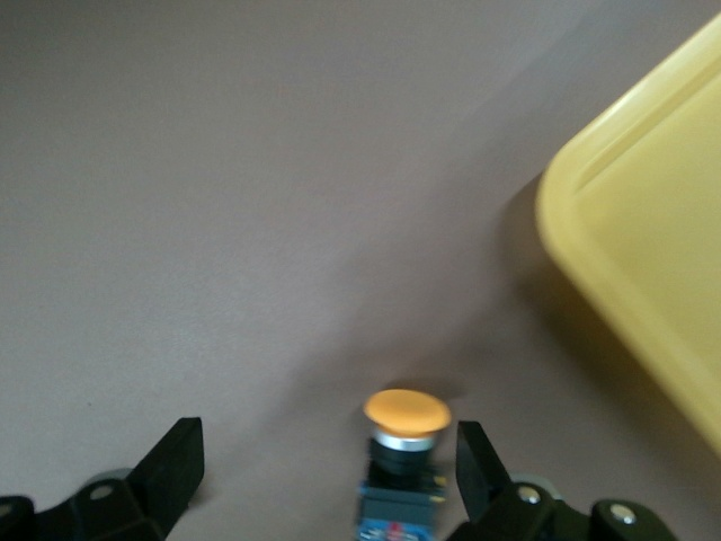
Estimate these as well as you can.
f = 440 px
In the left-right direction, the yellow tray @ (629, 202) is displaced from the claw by 14 cm right.
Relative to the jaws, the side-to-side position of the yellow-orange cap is 3 cm right.
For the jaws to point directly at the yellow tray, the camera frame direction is up.
